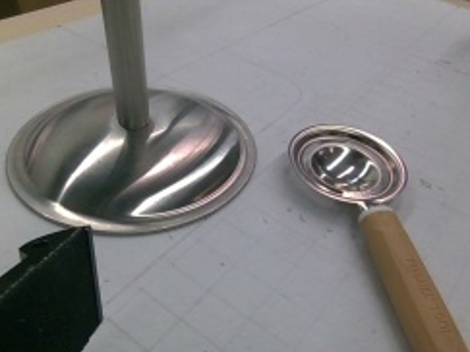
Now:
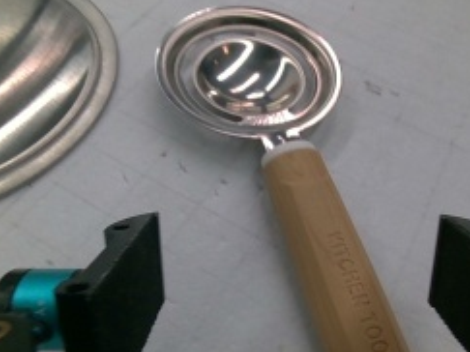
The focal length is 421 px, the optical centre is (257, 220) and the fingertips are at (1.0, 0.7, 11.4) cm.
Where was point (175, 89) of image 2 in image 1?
[299, 169]
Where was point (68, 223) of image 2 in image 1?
[231, 243]
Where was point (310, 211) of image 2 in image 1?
[394, 246]
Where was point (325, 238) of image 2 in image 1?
[405, 261]
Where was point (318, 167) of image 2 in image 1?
[397, 222]
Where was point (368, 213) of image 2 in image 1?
[427, 259]
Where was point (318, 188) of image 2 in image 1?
[398, 234]
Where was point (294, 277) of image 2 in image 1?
[380, 290]
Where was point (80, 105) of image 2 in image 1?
[234, 174]
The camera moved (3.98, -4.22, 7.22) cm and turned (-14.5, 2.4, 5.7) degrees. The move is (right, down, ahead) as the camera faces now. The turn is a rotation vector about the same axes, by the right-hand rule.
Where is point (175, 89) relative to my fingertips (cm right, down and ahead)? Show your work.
Same point in image 1: (299, 169)
Lens distortion: small
With the camera's turn undone = (299, 169) rotated by (14.5, -2.4, -5.7) degrees = (272, 52)
Disparity in x = 272 - 175 = 97 px
Pixels from centre = 272 - 257 = 15 px
Depth = (focal length × move right - pixels from centre × move ahead) / disparity = (421 × 3.98 - 15 × 7.22) / 97 = (1675.58 - 108.3) / 97 = 1567.28 / 97 = 16.2 cm
Right of the camera = (x - centre x) × depth / focal length = (175 - 257) × 16.2 / 421 = -3.2 cm
Down from the camera = (y - centre y) × depth / focal length = (89 - 220) × 16.2 / 421 = -5.0 cm
From the fingertips = (right, down, depth) - fingertips = (-3.2, -5.0, 16.2) - (1.0, 0.7, 11.4) = (-4.2, -5.7, 4.8) cm
Between the fingers? no
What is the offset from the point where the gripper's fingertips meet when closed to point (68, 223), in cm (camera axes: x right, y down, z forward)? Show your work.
Same point in image 1: (231, 243)
Lens distortion: small
With the camera's turn undone = (231, 243) rotated by (14.5, -2.4, -5.7) degrees = (210, 139)
Disparity in x = 210 - 68 = 142 px
Pixels from centre = 210 - 257 = -47 px
Depth = (focal length × move right - pixels from centre × move ahead) / disparity = (421 × 3.98 - (-47) × 7.22) / 142 = (1675.58 - (-339.34)) / 142 = 2014.92 / 142 = 14.2 cm
Right of the camera = (x - centre x) × depth / focal length = (68 - 257) × 14.2 / 421 = -6.4 cm
Down from the camera = (y - centre y) × depth / focal length = (223 - 220) × 14.2 / 421 = 0.1 cm
From the fingertips = (right, down, depth) - fingertips = (-6.4, 0.1, 14.2) - (1.0, 0.7, 11.4) = (-7.4, -0.6, 2.8) cm
Between the fingers? no
